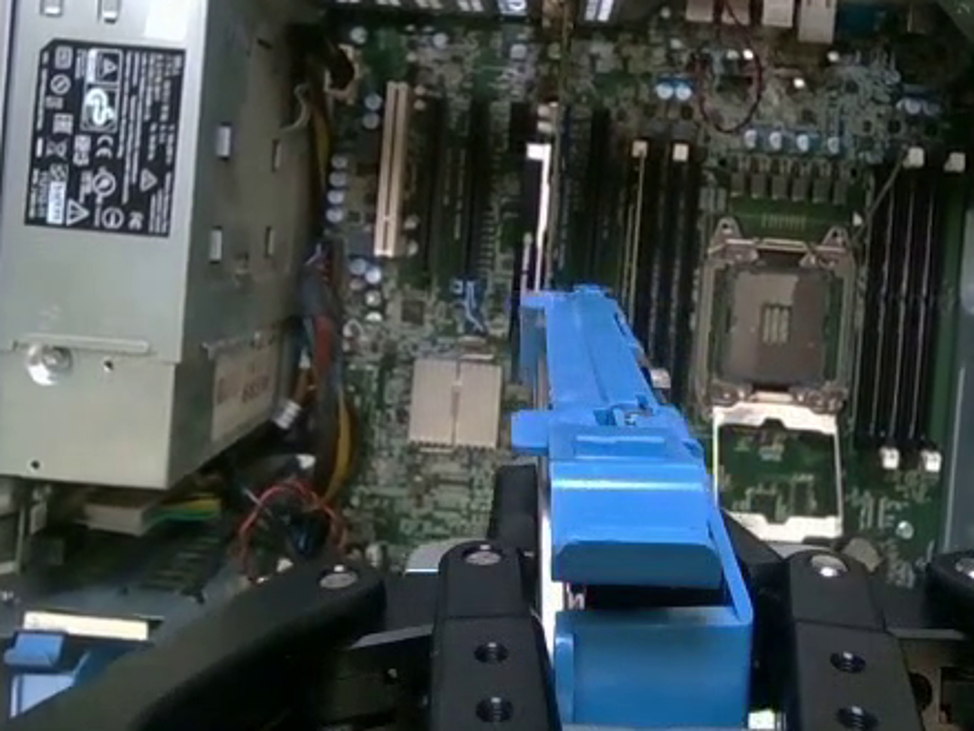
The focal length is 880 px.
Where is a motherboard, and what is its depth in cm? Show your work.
Pixel: (753, 182)
Opposite edges: (345, 270), (955, 296)
Span in pixels = √((955 − 345)² + (296 − 270)²) = 611 px
Actual span ≈ 30.8 cm
Distance from the camera = focal length × actual span / span in pixels = 880 × 30.8 / 611 = 44.4 cm
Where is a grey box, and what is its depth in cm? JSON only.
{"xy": [153, 215], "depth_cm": 29.7}
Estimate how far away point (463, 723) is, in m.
0.082
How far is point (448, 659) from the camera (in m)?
0.092
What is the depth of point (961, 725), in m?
0.108
